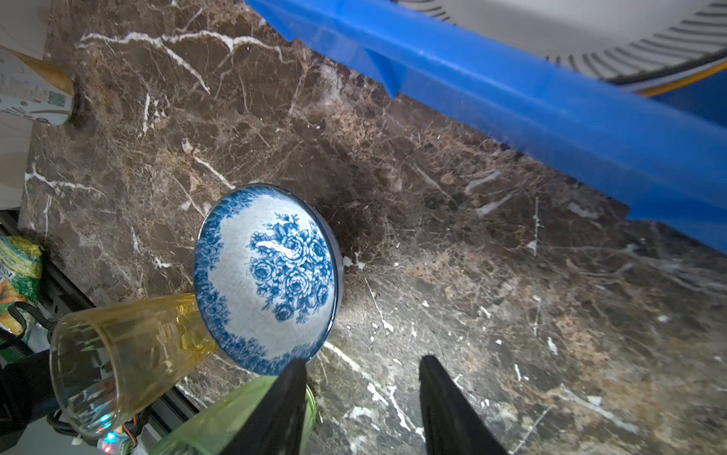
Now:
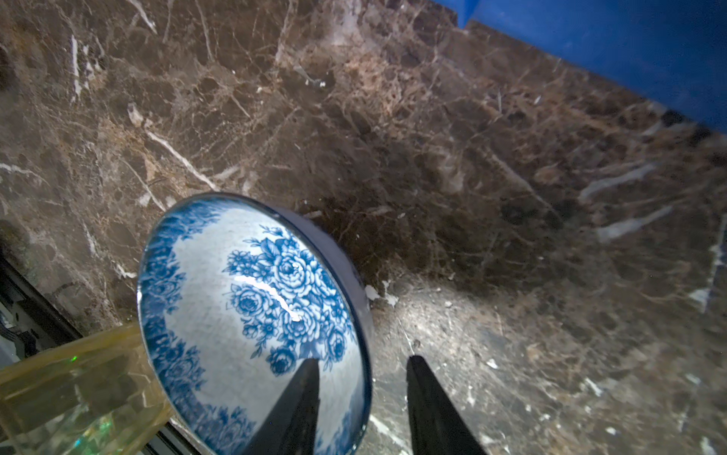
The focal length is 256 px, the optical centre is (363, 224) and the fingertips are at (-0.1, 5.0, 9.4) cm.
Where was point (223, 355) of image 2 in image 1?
[242, 305]
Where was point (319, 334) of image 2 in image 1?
[311, 291]
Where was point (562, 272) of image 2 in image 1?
[460, 237]
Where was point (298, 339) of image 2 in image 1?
[296, 296]
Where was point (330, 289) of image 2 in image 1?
[319, 257]
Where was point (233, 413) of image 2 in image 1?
[249, 340]
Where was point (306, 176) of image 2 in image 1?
[306, 184]
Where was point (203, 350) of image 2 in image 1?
[229, 300]
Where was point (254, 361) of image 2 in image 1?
[263, 312]
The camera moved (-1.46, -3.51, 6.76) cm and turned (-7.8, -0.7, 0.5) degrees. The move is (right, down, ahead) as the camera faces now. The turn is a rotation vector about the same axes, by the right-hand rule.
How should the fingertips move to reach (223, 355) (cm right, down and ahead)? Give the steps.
Same point in image 1: (242, 305)
Lens distortion: small
Without the rotation = (242, 305) rotated by (7.8, 0.7, -0.5) degrees = (250, 269)
Disparity in y = 269 − 355 = -86 px
Pixels from centre = 269 − 224 = 45 px
Depth = (focal length × move down − pixels from centre × move ahead) ÷ disparity = (256 × (-3.51) − 45 × 6.76) ÷ (-86) = (-898.56 − 304.2) ÷ (-86) = -1202.76 ÷ (-86) = 14.0 cm
Right of the camera ≈ -7.7 cm
Down from the camera ≈ 6.7 cm
Offset = (right, down, depth) − fingertips = (-7.7, 6.7, 14.0) − (-0.1, 5.0, 9.4) = (-7.6, 1.7, 4.6) cm
Would closing now pinch that exact spot? no
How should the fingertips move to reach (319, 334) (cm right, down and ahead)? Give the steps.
Same point in image 1: (311, 291)
Lens distortion: small
Without the rotation = (311, 291) rotated by (7.8, 0.7, -0.5) degrees = (316, 255)
Disparity in y = 255 − 334 = -79 px
Pixels from centre = 255 − 224 = 31 px
Depth = (focal length × move down − pixels from centre × move ahead) ÷ disparity = (256 × (-3.51) − 31 × 6.76) ÷ (-79) = (-898.56 − 209.56) ÷ (-79) = -1108.12 ÷ (-79) = 14.0 cm
Right of the camera ≈ -2.4 cm
Down from the camera ≈ 5.7 cm
Offset = (right, down, depth) − fingertips = (-2.4, 5.7, 14.0) − (-0.1, 5.0, 9.4) = (-2.3, 0.7, 4.6) cm
Would closing now pinch that exact spot? no
